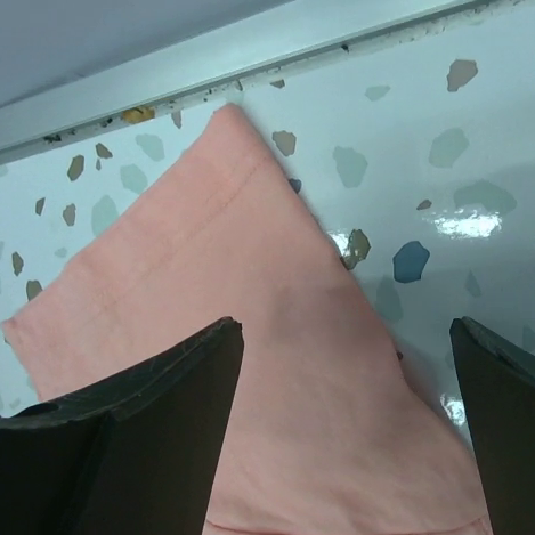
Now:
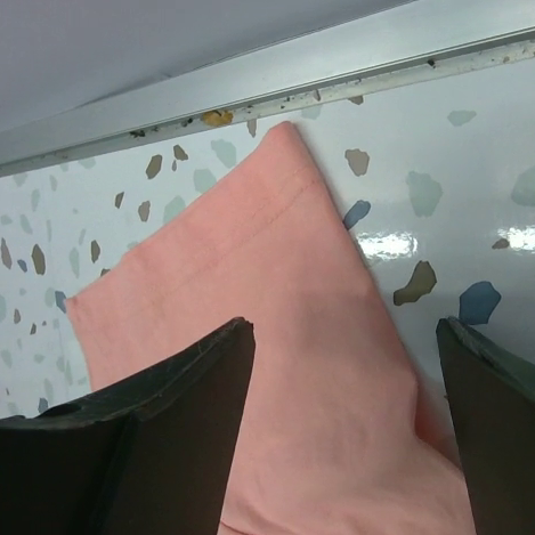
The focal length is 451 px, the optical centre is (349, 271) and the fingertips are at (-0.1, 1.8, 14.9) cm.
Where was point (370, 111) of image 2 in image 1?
[292, 93]
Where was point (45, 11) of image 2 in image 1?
out of view
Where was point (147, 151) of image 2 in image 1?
[67, 152]
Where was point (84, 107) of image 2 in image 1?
out of view
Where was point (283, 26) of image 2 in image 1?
[198, 21]
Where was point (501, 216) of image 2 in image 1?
[422, 179]
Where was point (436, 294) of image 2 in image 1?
[371, 258]
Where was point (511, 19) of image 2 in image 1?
[414, 4]
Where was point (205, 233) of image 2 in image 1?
[156, 227]
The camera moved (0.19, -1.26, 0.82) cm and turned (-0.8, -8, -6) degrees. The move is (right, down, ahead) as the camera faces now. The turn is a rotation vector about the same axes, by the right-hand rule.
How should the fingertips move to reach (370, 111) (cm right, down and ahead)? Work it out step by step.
Same point in image 1: (292, 93)
Lens distortion: small
With the camera's turn undone = (292, 93) rotated by (0.8, 8, 6) degrees = (374, 85)
Parallax in y = 85 - 111 = -26 px
Pixels from centre = 85 - 271 = -186 px
Depth = (focal length * move down - pixels from centre * move ahead) / parallax = (451 * (-1.26) - (-186) * 0.82) / (-26) = (-568.26 - (-152.52)) / (-26) = -415.74 / (-26) = 16.0 cm
Right of the camera = (x - centre x) * depth / focal length = (370 - 349) * 16.0 / 451 = 0.7 cm
Down from the camera = (y - centre y) * depth / focal length = (111 - 271) * 16.0 / 451 = -5.7 cm
Offset = (right, down, depth) - fingertips = (0.7, -5.7, 16.0) - (-0.1, 1.8, 14.9) = (0.8, -7.5, 1.1) cm
Is that point where the fingertips would close? no
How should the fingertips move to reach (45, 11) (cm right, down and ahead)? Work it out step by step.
Same point in image 1: out of view, so can't triangulate
Estimated depth ≈ 17.4 cm
Right of the camera ≈ -11.9 cm
Down from the camera ≈ -10.2 cm
Offset = (right, down, depth) - fingertips = (-11.9, -10.2, 17.4) - (-0.1, 1.8, 14.9) = (-11.8, -12.0, 2.5) cm
Is that point where the fingertips would close? no
